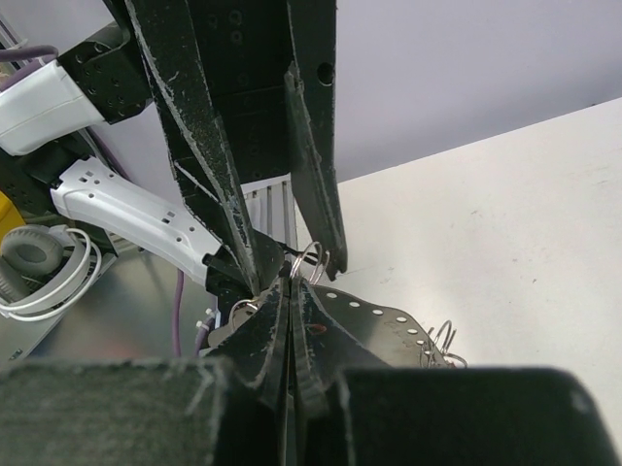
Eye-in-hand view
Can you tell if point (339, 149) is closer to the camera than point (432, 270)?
no

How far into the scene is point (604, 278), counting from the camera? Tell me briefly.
I'd estimate 45.4 cm.

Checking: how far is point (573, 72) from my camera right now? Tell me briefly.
68.0 cm, roughly.

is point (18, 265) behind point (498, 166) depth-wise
yes

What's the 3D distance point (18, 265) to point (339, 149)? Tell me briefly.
About 61.8 cm.

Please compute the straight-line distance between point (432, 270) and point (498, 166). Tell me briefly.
I get 21.7 cm.

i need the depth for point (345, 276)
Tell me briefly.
56.7 cm from the camera.

